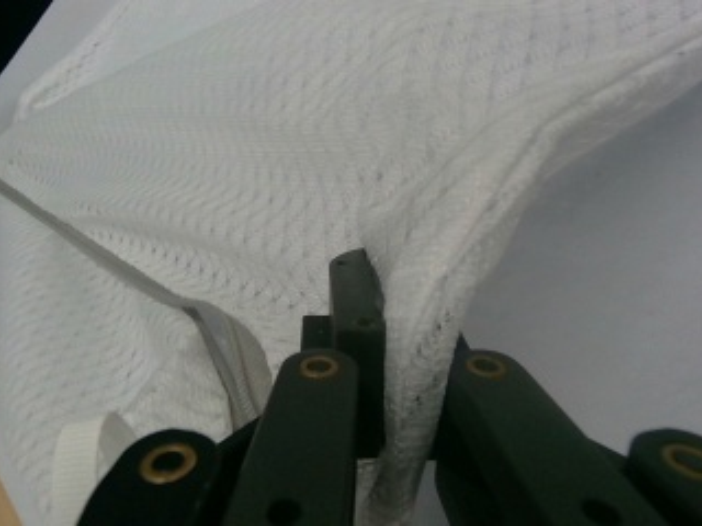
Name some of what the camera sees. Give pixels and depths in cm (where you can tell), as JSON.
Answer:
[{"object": "zipper", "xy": [86, 248], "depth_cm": 23.2}, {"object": "mesh", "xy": [286, 141]}]

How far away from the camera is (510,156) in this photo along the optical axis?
0.114m

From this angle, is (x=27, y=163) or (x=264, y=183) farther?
(x=27, y=163)

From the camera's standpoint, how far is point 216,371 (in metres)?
0.168

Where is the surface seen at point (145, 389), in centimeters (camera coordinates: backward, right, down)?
(-18.0, -7.9, 4.9)

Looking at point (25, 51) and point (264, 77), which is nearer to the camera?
point (264, 77)

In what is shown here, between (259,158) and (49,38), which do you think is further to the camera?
(49,38)

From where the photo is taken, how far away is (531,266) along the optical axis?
0.454ft

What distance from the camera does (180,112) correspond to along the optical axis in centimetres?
23.7

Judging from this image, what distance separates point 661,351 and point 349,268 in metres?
0.077

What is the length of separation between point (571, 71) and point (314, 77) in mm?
106

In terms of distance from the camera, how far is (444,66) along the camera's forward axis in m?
0.174

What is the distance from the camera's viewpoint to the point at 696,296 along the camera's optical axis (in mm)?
117

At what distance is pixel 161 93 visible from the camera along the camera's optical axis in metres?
0.252

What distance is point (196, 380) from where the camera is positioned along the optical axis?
0.170 m

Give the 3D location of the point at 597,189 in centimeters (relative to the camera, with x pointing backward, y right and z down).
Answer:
(-13.8, 7.0, -2.1)

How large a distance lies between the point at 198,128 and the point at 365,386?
0.607ft

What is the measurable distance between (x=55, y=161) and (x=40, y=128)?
0.047 metres
